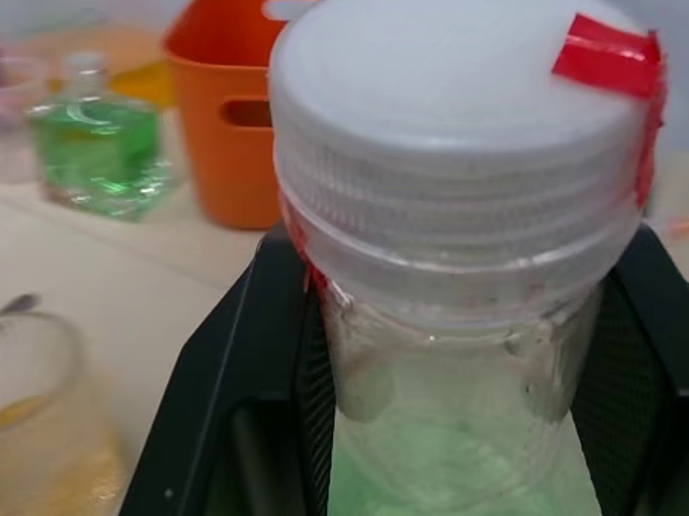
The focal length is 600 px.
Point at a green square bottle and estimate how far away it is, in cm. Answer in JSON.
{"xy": [103, 165], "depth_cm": 45.9}
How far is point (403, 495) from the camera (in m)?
0.087
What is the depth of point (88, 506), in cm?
26.5
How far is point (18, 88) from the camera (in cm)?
47.6
